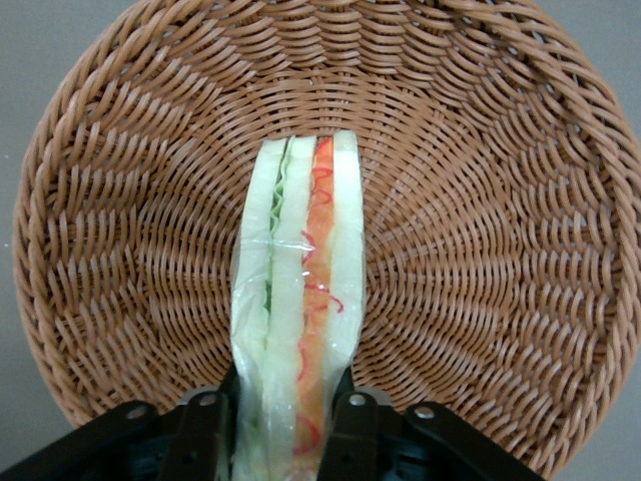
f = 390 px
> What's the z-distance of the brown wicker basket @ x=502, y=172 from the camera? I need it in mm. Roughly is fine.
208
